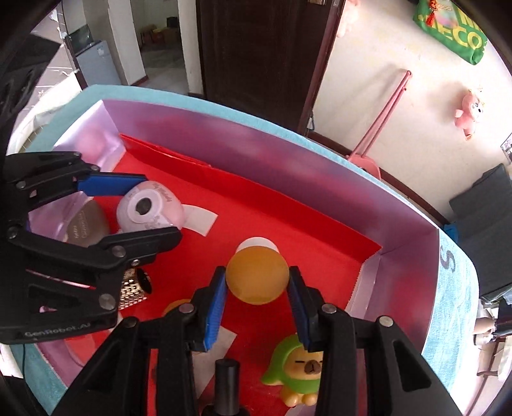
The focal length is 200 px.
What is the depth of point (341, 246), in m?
0.133
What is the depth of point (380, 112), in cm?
70.4
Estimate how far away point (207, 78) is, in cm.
98.4
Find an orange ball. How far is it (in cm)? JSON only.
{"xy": [258, 282], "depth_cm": 10.9}
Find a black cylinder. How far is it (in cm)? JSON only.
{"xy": [227, 381], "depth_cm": 8.9}
